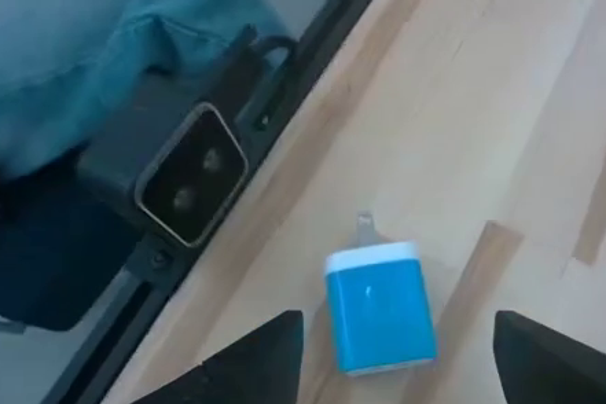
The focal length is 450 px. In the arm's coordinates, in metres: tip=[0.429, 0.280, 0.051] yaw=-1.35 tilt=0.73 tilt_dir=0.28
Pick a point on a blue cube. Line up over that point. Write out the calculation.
Blue cube: at (378, 301)
Spot straight below the gripper: (396, 346)
Gap right in the image ≈ -0.005 m
Gap up in the image ≈ 0.013 m
Image right, in the arm's axes = (cos(yaw), sin(yaw)) = (cos(-1.35), sin(-1.35)) = (0.219, -0.976)
Image up, in the arm's axes = (-sin(yaw), cos(yaw)) = (0.976, 0.219)
Move = gap right × image right + gap up × image up = -0.005 × (0.219, -0.976) + 0.013 × (0.976, 0.219) = (0.012, 0.008) m
Target = tip + move = (0.429, 0.280) + (0.012, 0.008) = (0.441, 0.288) m
Distance to move = √(0.012² + 0.008²) = 0.014 m
Lined up before moving (within 0.02 m)? 0.014 < 0.02, so yes
